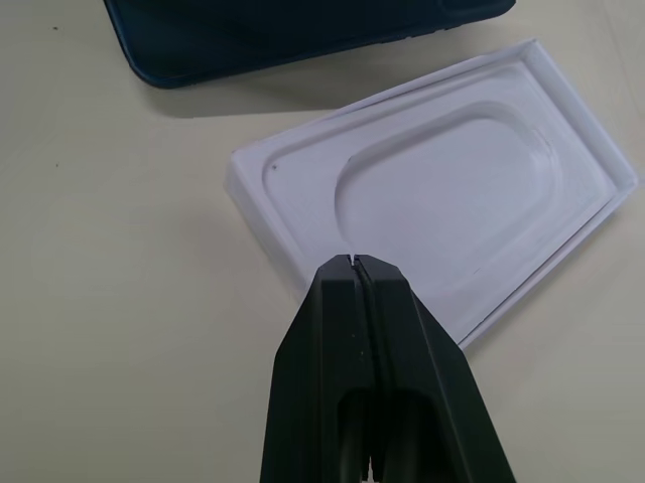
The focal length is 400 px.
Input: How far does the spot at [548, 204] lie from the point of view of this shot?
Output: Somewhere near 17.8cm.
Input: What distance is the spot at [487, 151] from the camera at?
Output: 17.2cm.
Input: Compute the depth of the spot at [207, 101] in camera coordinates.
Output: Around 14.2cm.
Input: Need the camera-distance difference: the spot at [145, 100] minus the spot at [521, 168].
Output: -4.3cm.
